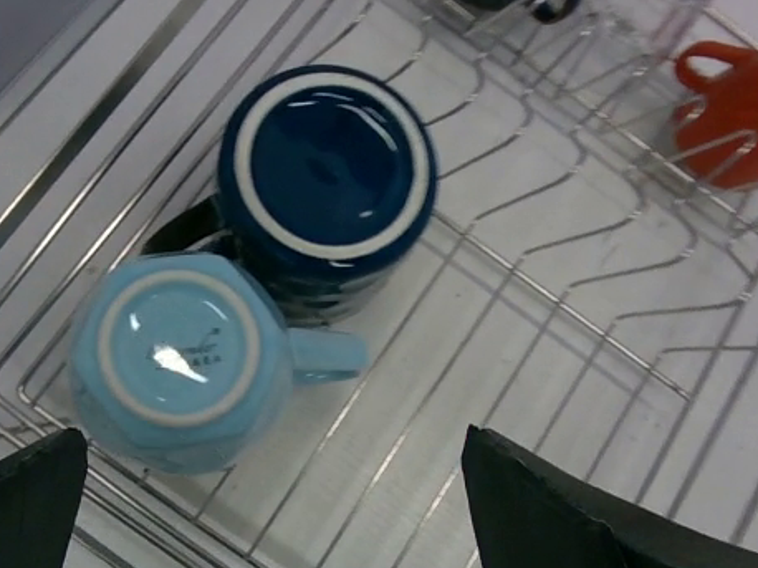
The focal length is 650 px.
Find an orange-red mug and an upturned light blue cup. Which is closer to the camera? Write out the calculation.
Orange-red mug: pixel (755, 110), depth ≈ 31.2 cm
Upturned light blue cup: pixel (179, 360), depth ≈ 19.1 cm
Compare the depths: 19.1 < 31.2
Closer to the camera: upturned light blue cup
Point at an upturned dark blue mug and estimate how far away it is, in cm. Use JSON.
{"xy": [326, 169], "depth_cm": 23.3}
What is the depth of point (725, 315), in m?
0.373
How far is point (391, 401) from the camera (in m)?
0.338
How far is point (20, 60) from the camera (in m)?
0.344
